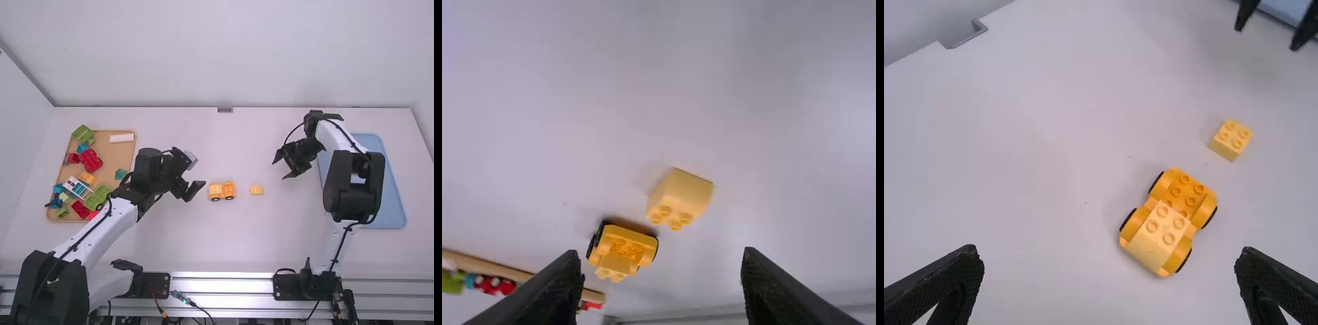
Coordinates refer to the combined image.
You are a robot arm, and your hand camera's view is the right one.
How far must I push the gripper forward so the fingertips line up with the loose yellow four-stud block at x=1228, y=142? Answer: 19.3 cm in the pointing direction.
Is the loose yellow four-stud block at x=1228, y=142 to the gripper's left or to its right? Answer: That's right.
